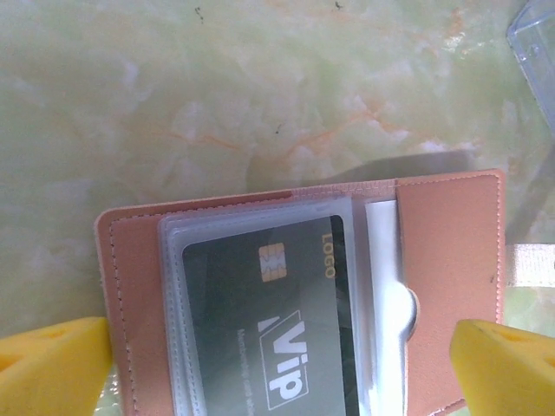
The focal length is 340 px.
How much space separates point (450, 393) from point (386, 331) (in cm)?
5.0

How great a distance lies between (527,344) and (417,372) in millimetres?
74

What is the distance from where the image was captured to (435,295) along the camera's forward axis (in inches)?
5.37

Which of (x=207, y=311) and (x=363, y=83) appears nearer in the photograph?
(x=207, y=311)

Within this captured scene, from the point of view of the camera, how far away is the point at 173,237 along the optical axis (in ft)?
0.306

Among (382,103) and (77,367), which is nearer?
(77,367)

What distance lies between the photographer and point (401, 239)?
127 mm

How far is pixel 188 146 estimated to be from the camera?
0.103 metres

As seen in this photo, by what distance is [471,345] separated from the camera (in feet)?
0.277

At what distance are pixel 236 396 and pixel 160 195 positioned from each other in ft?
0.212

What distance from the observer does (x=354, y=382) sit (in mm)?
122

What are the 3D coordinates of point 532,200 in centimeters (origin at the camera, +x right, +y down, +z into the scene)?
(14.1, -0.4, 18.7)

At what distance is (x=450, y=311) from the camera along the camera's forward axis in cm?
14.1

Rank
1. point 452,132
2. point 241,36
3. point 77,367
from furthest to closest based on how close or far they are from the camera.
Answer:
point 452,132 > point 241,36 > point 77,367

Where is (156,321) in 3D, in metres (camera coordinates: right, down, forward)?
(-0.034, 0.032, 0.095)

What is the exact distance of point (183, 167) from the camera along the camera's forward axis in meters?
0.103

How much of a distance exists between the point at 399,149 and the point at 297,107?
5.0 centimetres
